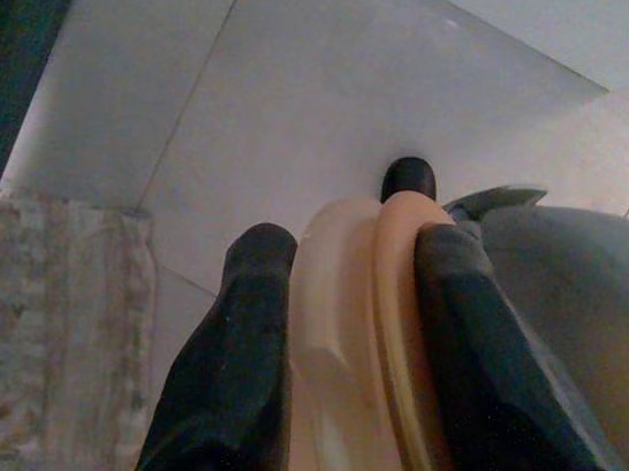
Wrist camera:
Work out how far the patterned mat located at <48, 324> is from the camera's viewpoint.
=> 27.3 in
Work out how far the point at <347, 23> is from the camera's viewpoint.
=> 22.7 in
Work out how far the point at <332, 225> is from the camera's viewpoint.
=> 3.6 in
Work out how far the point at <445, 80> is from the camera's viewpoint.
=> 22.9 in
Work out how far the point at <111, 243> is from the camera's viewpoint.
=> 26.3 in
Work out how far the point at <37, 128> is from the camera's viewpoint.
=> 24.9 in
